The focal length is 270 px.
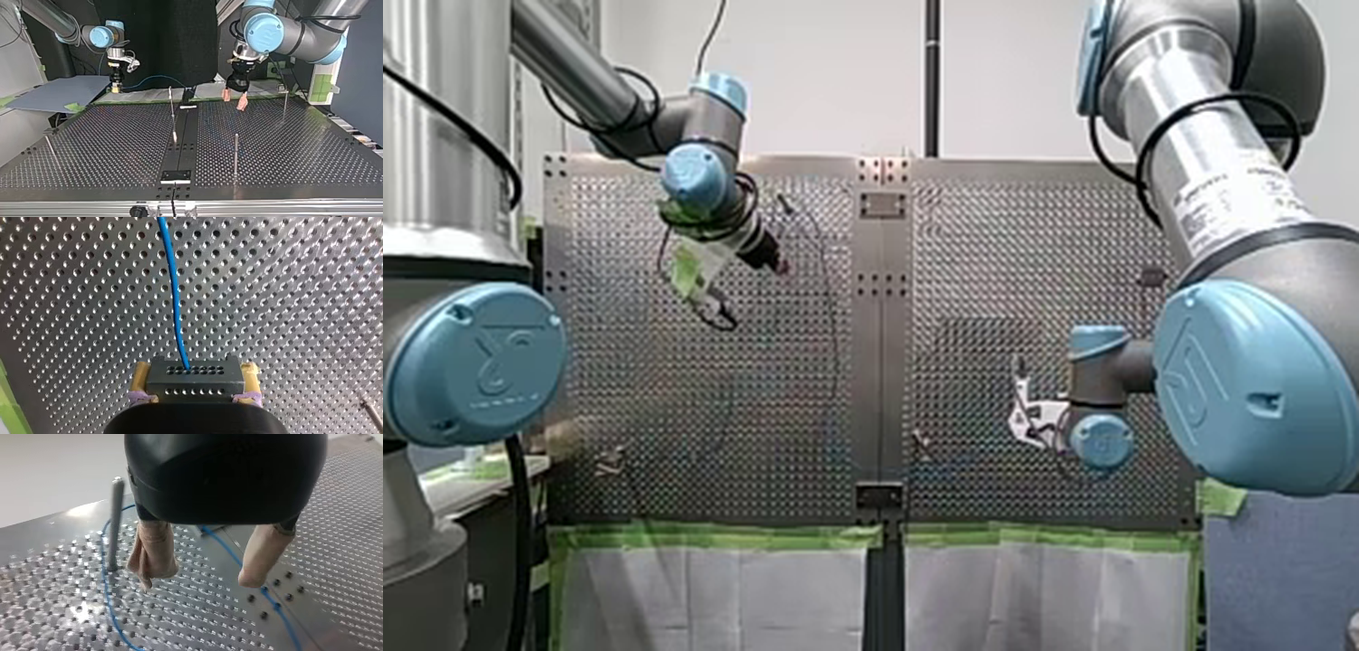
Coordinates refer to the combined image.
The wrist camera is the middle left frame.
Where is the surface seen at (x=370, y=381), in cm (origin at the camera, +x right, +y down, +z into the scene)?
(25.6, 7.0, 39.2)

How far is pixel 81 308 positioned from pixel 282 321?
25.3cm

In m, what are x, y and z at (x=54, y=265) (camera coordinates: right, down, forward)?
(-0.158, -0.076, 0.312)

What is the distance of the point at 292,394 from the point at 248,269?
0.214 meters

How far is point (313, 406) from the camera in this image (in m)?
0.426

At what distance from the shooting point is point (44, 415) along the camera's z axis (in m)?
0.456

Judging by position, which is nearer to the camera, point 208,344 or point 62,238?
point 62,238

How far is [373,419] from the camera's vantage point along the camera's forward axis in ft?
1.319

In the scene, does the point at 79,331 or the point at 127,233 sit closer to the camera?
the point at 127,233

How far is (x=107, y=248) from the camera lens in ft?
0.983

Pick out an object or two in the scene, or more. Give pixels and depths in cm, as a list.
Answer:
- connector (194, 383): 11.0 cm

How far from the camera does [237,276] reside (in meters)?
0.312

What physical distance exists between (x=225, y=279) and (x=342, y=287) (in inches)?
5.30

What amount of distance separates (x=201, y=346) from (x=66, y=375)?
211 millimetres

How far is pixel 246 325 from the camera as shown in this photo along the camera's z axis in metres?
0.348

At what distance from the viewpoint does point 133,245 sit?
0.984ft

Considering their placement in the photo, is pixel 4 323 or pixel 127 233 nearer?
pixel 127 233

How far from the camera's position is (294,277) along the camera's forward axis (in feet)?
1.028
